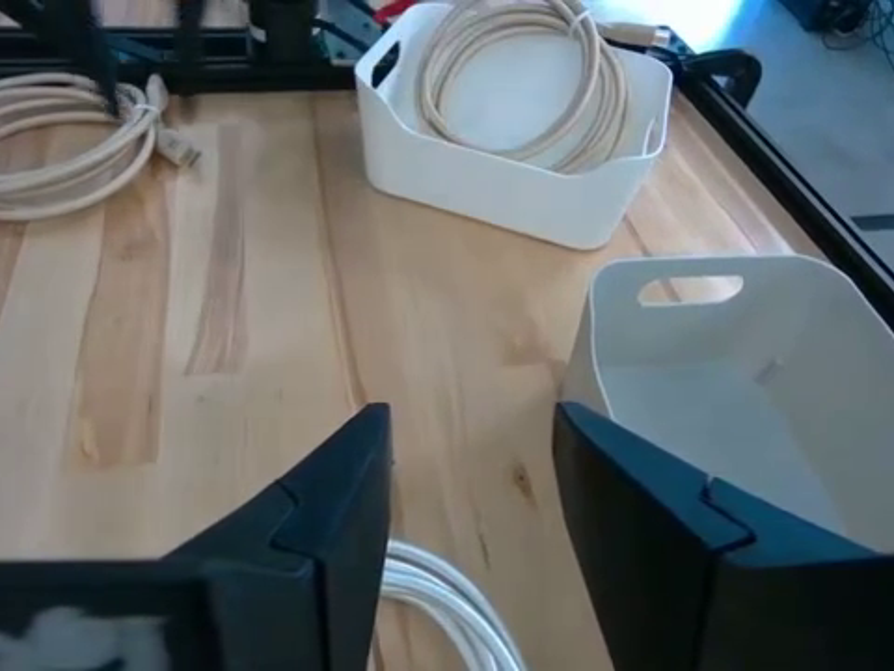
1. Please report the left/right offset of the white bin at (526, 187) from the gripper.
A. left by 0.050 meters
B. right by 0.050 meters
B
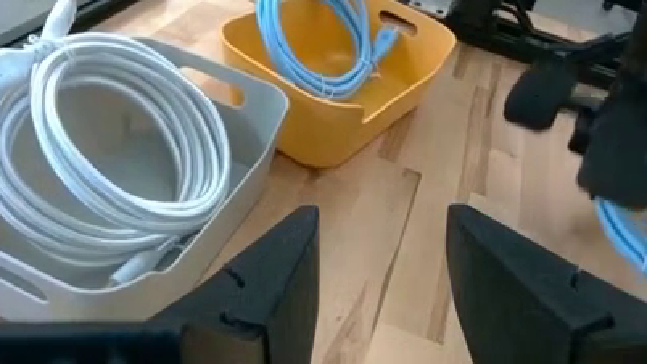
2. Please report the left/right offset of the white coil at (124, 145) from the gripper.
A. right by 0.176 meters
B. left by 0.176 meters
B
